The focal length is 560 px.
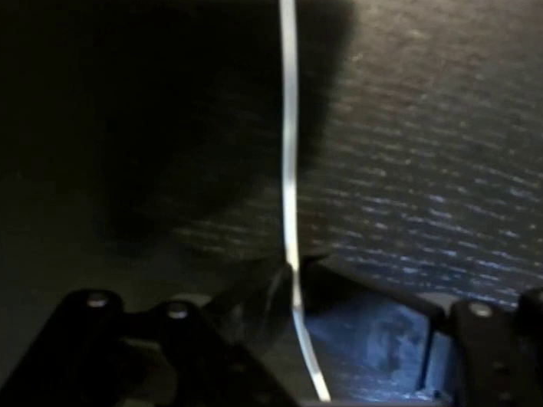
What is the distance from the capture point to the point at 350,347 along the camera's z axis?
0.519 feet

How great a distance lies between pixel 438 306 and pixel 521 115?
0.054 meters

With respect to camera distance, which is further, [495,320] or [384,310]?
[384,310]

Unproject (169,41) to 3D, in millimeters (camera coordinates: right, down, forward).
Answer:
(-24, -38, 132)

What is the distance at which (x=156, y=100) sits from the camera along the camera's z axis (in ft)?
0.450

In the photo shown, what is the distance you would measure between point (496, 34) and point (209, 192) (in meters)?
0.078

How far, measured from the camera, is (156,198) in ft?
0.483

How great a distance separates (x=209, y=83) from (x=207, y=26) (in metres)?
0.013

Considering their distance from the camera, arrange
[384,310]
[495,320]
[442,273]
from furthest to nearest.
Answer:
1. [442,273]
2. [384,310]
3. [495,320]

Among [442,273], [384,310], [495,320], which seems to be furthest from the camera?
[442,273]

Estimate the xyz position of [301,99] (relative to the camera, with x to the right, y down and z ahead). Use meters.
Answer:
(0.007, -0.026, 0.142)

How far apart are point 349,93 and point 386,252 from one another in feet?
0.155

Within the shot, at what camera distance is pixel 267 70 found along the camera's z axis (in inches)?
5.45

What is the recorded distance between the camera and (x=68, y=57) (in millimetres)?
130

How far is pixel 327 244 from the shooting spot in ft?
0.523

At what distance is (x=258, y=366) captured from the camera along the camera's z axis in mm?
97

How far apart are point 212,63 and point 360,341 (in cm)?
8.3

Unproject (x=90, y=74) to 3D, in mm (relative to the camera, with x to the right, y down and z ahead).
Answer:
(-44, -31, 132)

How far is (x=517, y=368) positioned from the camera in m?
0.102

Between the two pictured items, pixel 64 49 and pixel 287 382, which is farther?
pixel 287 382

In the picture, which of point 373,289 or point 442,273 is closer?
point 373,289

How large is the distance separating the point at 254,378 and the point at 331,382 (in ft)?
0.305

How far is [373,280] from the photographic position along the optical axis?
0.488 feet
